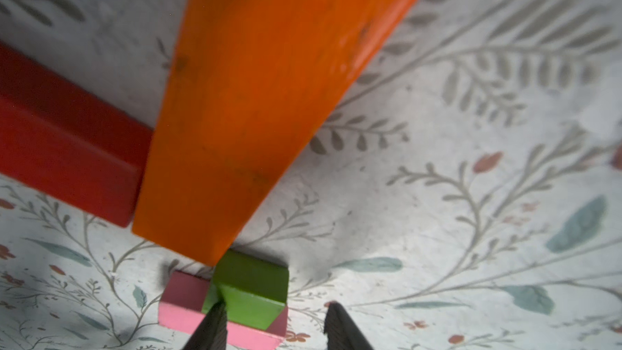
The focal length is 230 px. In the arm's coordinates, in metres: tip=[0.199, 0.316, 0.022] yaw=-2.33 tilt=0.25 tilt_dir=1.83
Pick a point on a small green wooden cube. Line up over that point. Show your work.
Small green wooden cube: pixel (250, 282)
Going straight down, the gripper lands at: (282, 313)
Error right in the picture ≈ -0.014 m
Error up in the picture ≈ 0.013 m
Picture right, in the arm's axes = (cos(yaw), sin(yaw)) = (cos(-2.33), sin(-2.33)) = (-0.688, -0.725)
Picture up, in the arm's axes = (-sin(yaw), cos(yaw)) = (0.725, -0.688)
Move = error right × picture right + error up × picture up = -0.014 × (-0.688, -0.725) + 0.013 × (0.725, -0.688) = (0.019, 0.001) m
Goal = tip + move = (0.199, 0.316) + (0.019, 0.001) = (0.218, 0.317) m
Distance to move = √(0.019² + 0.001²) = 0.019 m
Lined up already (within 0.02 m)? 0.019 < 0.02, so yes
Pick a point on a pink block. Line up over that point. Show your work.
Pink block: pixel (181, 304)
Going straight down, the gripper lands at: (282, 313)
Error right in the picture ≈ -0.046 m
Error up in the picture ≈ -0.008 m (measured in the arm's xy plane; from this camera angle, the point appears above the landing spot)
Picture right, in the arm's axes = (cos(yaw), sin(yaw)) = (cos(-2.33), sin(-2.33)) = (-0.688, -0.725)
Picture up, in the arm's axes = (-sin(yaw), cos(yaw)) = (0.725, -0.688)
Move = error right × picture right + error up × picture up = -0.046 × (-0.688, -0.725) + (-0.008) × (0.725, -0.688) = (0.026, 0.039) m
Goal = tip + move = (0.199, 0.316) + (0.026, 0.039) = (0.225, 0.355) m
Distance to move = √(0.026² + 0.039²) = 0.047 m
Lined up already (within 0.02 m)? 0.047 ≥ 0.02, so no
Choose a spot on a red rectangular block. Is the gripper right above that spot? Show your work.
Red rectangular block: pixel (38, 129)
Going straight down, the gripper lands at: (282, 313)
Error right in the picture ≈ -0.057 m
Error up in the picture ≈ 0.074 m
Picture right, in the arm's axes = (cos(yaw), sin(yaw)) = (cos(-2.33), sin(-2.33)) = (-0.688, -0.725)
Picture up, in the arm's axes = (-sin(yaw), cos(yaw)) = (0.725, -0.688)
Move = error right × picture right + error up × picture up = -0.057 × (-0.688, -0.725) + 0.074 × (0.725, -0.688) = (0.093, -0.010) m
Goal = tip + move = (0.199, 0.316) + (0.093, -0.010) = (0.292, 0.306) m
Distance to move = √(0.093² + (-0.010)²) = 0.094 m
Lined up (within 0.02 m)? 0.094 ≥ 0.02, so no
